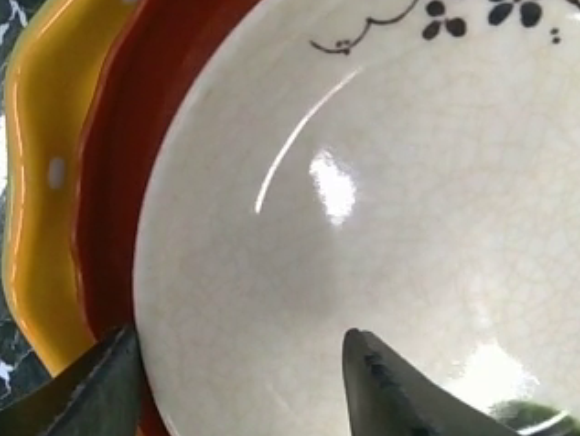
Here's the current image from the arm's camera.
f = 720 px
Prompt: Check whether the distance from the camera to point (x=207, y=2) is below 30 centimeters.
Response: yep

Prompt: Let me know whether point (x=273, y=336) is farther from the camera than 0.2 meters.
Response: nope

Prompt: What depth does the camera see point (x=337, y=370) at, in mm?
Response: It's roughly 160 millimeters from the lens.

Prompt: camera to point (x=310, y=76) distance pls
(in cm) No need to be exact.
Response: It's 14 centimeters away.

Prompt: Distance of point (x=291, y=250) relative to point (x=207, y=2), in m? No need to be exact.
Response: Best guess: 0.05 meters.

